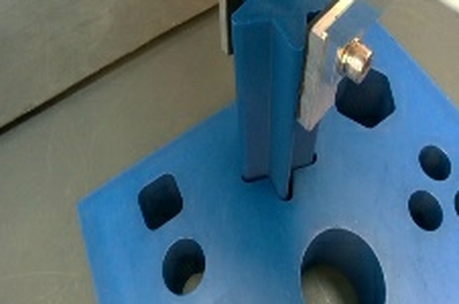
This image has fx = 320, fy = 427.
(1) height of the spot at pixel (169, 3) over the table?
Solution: 2.0cm
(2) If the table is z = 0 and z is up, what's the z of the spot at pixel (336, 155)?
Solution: 4.9cm
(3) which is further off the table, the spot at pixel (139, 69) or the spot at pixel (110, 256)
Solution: the spot at pixel (110, 256)
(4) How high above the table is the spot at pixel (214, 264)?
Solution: 4.8cm
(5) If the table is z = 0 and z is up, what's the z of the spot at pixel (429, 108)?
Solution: 4.9cm
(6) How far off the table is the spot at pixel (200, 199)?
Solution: 4.8cm
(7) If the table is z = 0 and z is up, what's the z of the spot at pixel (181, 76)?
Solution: 0.0cm
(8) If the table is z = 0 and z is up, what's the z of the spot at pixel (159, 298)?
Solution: 4.8cm
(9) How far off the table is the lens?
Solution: 21.3cm
